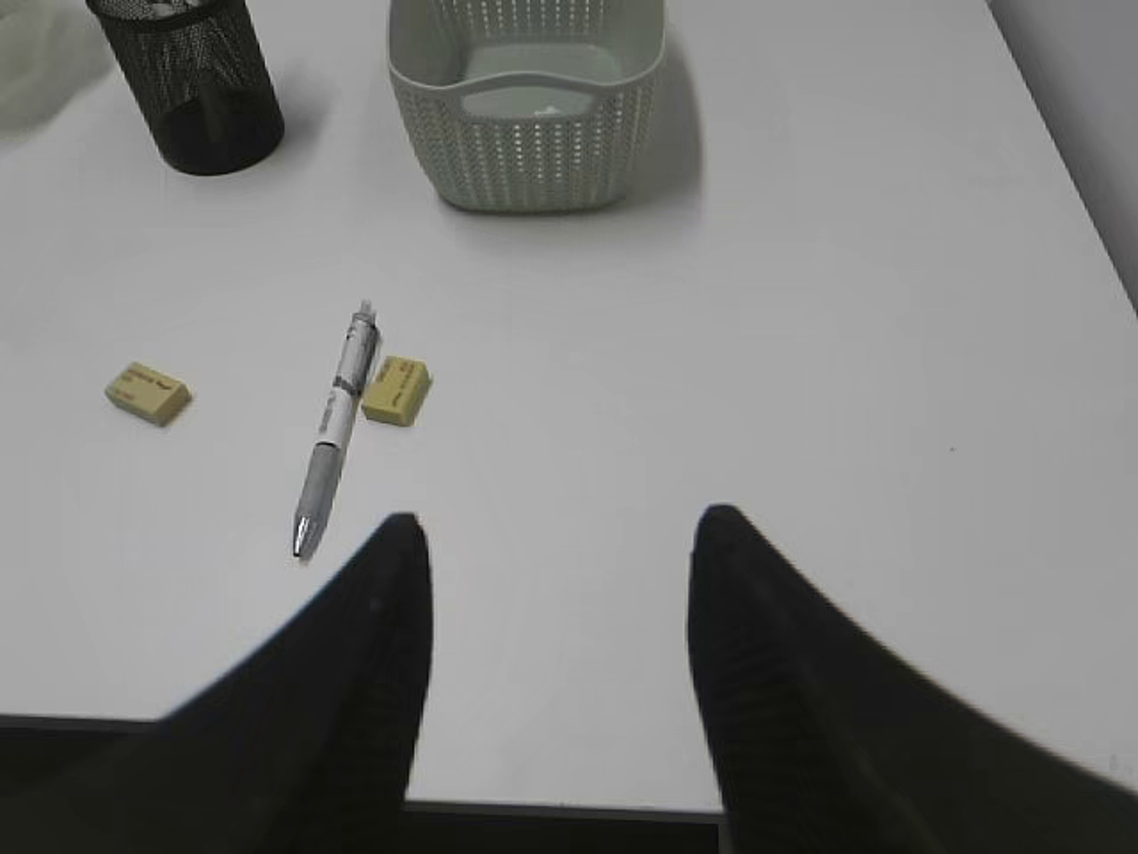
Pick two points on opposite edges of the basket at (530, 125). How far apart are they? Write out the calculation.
Real size ≈ 12.9 cm
Opposite edges: (400, 105), (653, 105)
Apparent size = 653 - 400 = 253 px
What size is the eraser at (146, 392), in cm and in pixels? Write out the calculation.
Real size ≈ 3.3 cm
Opposite edges: (117, 378), (181, 410)
Apparent size = sqrt((181 - 117)^2 + (410 - 378)^2) = 72 px
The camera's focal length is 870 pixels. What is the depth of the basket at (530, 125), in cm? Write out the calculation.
Depth = focal length * real size / apparent size = 870 * 12.9 / 253 = 44.4 cm
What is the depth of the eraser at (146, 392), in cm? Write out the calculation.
Depth = focal length * real size / apparent size = 870 * 3.3 / 72 = 39.9 cm
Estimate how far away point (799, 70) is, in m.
0.58
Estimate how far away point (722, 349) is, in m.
0.43
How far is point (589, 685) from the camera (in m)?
0.33
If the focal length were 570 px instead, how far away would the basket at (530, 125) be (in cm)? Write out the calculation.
Depth = focal length * real size / apparent size = 570 * 12.9 / 253 = 29.1 cm
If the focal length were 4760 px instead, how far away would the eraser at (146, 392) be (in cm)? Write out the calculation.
Depth = focal length * real size / apparent size = 4760 * 3.3 / 72 = 218.2 cm
